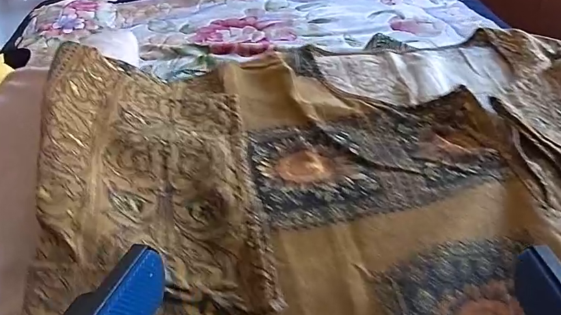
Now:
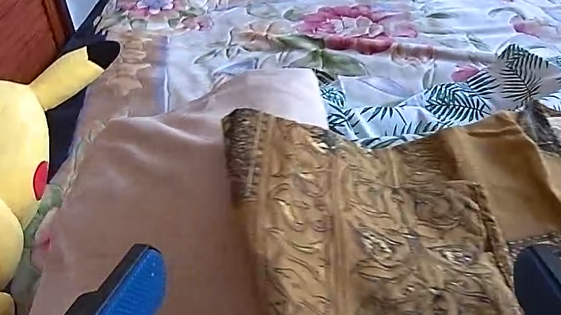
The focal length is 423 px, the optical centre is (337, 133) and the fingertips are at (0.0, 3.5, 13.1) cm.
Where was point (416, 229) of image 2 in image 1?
[176, 120]
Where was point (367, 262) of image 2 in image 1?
[121, 122]
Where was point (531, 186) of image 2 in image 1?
[279, 97]
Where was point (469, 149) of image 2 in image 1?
[237, 76]
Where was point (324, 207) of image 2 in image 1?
[105, 95]
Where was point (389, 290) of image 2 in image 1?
[130, 136]
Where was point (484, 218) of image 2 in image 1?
[230, 115]
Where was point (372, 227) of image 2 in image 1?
[137, 111]
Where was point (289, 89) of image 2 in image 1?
[110, 42]
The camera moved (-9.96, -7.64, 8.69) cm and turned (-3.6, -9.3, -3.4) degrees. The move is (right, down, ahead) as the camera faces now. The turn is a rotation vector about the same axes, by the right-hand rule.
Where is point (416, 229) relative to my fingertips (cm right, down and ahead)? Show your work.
In image 1: (176, 120)
Lens distortion: too large to triangulate
Depth ≈ 19.6 cm
Right of the camera ≈ 3.8 cm
Down from the camera ≈ 4.6 cm
Offset = (right, down, depth) - fingertips = (3.8, 4.6, 19.6) - (0.0, 3.5, 13.1) = (3.8, 1.1, 6.5) cm
If I closed now, would that point be between the fingertips? no
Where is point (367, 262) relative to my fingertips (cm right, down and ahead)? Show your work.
In image 1: (121, 122)
Lens distortion: significant, but it mostly cancels in the depth
With the camera's turn undone = (121, 122) rotated by (3.6, 9.3, 3.4) degrees = (203, 87)
Disparity in y = 87 - 262 = -175 px
Pixels from centre = 87 - 133 = -46 px
Depth = (focal length * move down - pixels from centre * move ahead) / disparity = (423 * (-7.64) - (-46) * 8.69) / (-175) = (-3231.72 - (-399.74)) / (-175) = -2831.98 / (-175) = 16.2 cm
Right of the camera ≈ 1.2 cm
Down from the camera ≈ 5.1 cm
Offset = (right, down, depth) - fingertips = (1.2, 5.1, 16.2) - (0.0, 3.5, 13.1) = (1.2, 1.6, 3.1) cm
If I closed now, would that point be between the fingertips? no
